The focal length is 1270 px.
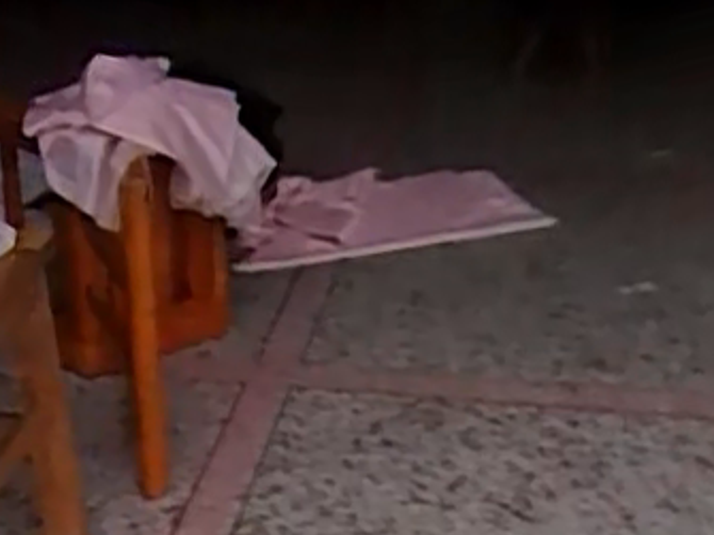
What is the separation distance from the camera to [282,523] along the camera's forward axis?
142.7 cm

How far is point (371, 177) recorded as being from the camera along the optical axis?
2092 millimetres

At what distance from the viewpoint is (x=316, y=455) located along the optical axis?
1.556m

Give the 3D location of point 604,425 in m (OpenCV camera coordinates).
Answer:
(0.305, 0.199, 1.649)

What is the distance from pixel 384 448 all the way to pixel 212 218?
0.362 meters

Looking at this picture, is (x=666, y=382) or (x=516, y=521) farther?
(x=666, y=382)

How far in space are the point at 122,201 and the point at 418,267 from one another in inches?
25.18

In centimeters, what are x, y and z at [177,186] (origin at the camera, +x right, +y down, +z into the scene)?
(-21.9, -10.0, 155.9)

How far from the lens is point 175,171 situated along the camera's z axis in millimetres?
1535

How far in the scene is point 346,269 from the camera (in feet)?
6.588

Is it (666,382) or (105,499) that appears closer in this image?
(105,499)

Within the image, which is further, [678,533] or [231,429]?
[231,429]

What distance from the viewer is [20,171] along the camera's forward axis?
1757 millimetres

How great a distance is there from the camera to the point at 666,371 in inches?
68.43

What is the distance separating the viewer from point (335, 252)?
80.02 inches

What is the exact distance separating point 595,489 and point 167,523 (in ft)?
1.643

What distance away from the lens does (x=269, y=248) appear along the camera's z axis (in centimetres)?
203.0

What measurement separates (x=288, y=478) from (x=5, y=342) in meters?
0.433

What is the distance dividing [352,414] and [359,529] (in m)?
0.259

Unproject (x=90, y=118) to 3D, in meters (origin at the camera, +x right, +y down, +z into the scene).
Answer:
(-0.327, -0.185, 1.551)

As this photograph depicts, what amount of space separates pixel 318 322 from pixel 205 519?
44.9 cm
